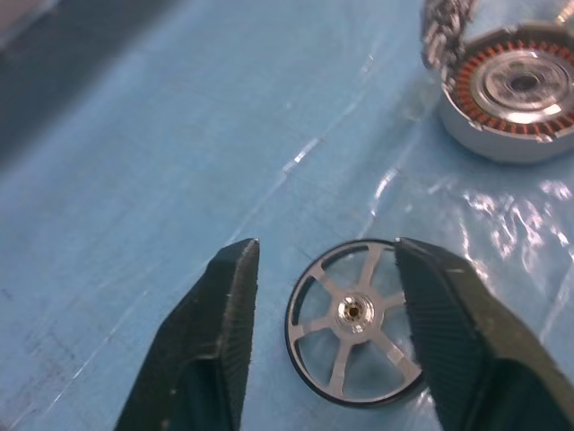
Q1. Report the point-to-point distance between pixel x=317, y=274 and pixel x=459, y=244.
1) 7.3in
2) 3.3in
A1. 2) 3.3in

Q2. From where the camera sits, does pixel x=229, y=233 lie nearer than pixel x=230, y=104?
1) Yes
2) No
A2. 1) Yes

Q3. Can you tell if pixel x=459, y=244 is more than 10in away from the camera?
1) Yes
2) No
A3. 2) No

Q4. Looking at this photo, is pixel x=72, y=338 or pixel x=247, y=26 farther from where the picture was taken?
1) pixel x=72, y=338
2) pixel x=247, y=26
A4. 2) pixel x=247, y=26

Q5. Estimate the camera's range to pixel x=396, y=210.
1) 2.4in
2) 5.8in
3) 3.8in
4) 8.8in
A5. 4) 8.8in

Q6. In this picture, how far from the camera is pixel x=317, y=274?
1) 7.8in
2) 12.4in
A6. 1) 7.8in

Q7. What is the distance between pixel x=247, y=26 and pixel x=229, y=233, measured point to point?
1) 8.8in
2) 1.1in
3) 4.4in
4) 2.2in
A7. 1) 8.8in

